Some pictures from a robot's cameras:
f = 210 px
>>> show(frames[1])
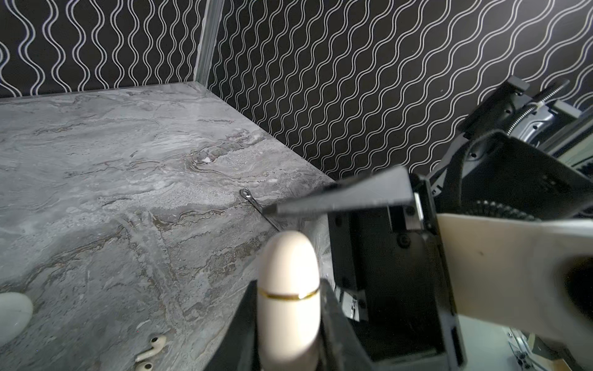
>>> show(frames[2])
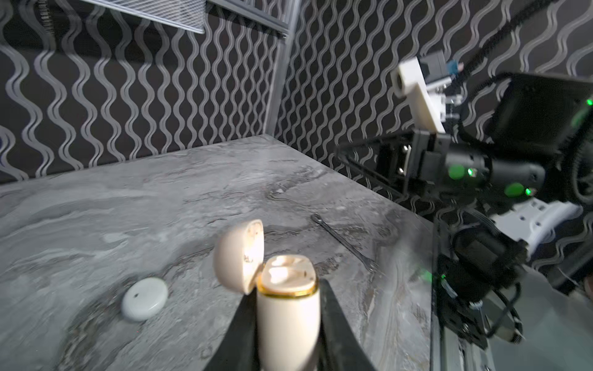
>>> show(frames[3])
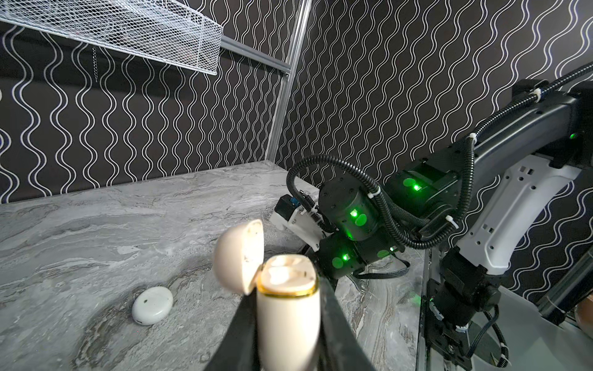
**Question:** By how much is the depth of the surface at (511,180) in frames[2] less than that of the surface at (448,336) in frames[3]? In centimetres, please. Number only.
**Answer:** 17.8

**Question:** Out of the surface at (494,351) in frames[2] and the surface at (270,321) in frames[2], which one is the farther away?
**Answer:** surface at (494,351) in frames[2]

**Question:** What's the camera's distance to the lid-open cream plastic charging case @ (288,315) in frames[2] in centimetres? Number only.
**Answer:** 6.2

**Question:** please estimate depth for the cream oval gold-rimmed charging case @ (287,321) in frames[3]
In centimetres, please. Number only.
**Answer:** 6.3

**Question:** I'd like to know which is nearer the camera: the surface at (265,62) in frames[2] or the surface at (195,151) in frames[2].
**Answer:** surface at (195,151) in frames[2]

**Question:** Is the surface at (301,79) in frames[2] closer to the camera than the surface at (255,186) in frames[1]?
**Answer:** no

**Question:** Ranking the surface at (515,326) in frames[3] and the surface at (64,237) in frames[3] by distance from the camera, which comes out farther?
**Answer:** surface at (515,326) in frames[3]

